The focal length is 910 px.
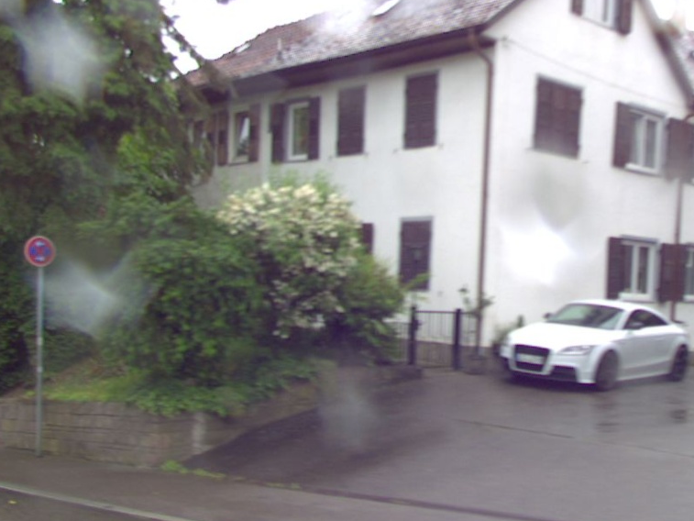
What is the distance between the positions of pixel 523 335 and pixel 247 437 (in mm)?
4649

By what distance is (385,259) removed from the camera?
572 inches

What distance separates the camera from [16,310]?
15.7m

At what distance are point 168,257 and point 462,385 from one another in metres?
4.92

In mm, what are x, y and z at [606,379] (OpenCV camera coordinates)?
(4012, 1771, 13723)

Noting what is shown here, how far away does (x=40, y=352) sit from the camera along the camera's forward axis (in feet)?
51.8

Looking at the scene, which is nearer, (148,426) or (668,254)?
(148,426)

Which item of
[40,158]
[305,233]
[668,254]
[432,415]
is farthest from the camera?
[668,254]

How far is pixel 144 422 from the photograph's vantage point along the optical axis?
1206 cm

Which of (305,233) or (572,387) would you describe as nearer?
(305,233)

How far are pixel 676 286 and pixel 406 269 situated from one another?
656cm

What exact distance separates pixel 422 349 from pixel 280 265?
4.08 m

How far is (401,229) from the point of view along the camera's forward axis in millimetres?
17430

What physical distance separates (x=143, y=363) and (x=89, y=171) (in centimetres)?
453

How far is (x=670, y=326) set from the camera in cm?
1530

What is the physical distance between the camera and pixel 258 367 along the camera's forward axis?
13.0m

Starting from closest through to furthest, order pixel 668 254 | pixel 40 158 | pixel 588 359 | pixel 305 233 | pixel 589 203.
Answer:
pixel 305 233 < pixel 588 359 < pixel 40 158 < pixel 589 203 < pixel 668 254

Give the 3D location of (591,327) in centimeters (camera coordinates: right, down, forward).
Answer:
(389, 102, 1418)

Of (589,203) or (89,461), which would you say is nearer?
(89,461)

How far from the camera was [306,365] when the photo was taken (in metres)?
13.2

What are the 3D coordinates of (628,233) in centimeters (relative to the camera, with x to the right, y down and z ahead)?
(582, -56, 1851)

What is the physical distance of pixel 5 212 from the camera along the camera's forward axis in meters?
15.1

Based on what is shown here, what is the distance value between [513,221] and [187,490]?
7.49m
